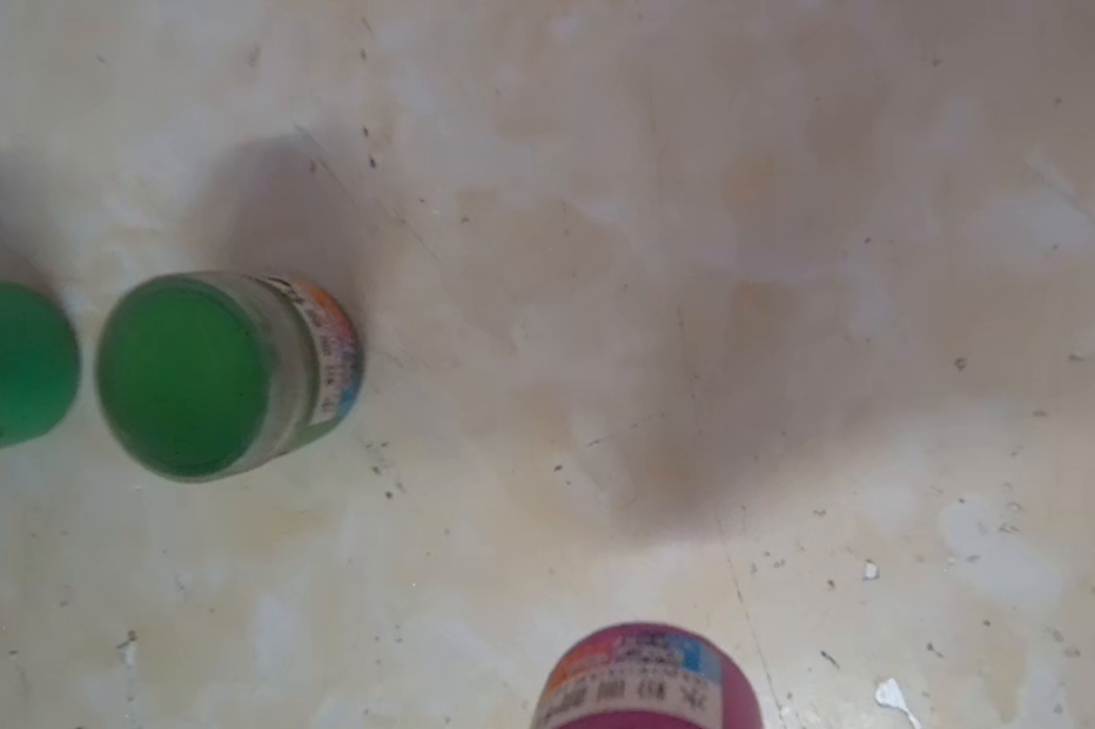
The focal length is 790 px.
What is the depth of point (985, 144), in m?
0.140
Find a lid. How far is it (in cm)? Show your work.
Position in the image: (189, 358)
Edge pixels: (115, 310), (250, 445)
Apparent span = √((250 - 115)² + (445 - 310)²) = 191 px
Physical span ≈ 3.0 cm
Depth = focal length · physical span / apparent span = 790 · 3.0 / 191 = 12.4 cm
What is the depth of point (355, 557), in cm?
16.9
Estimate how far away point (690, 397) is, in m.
0.154
